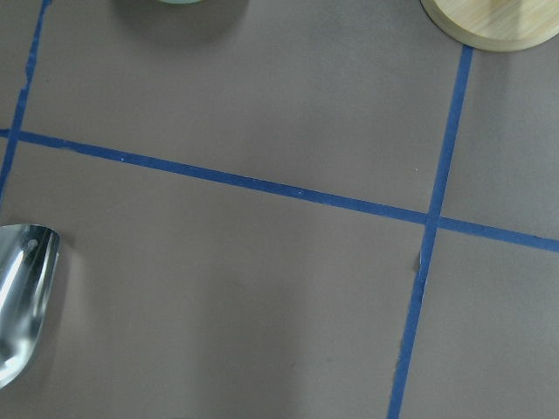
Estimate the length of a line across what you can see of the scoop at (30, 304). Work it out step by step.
Physical size: about 12.5 cm
Edge pixels: (30, 224), (30, 360)
Apparent size = 360 - 224 = 136 px
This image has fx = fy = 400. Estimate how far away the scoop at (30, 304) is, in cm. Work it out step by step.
Depth = focal length * physical size / apparent size = 400 * 12.5 / 136 = 36.8 cm
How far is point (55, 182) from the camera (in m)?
0.385
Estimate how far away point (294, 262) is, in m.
0.362
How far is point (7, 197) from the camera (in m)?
0.389
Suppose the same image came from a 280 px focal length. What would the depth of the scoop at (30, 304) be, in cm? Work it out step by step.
Depth = focal length * physical size / apparent size = 280 * 12.5 / 136 = 25.7 cm
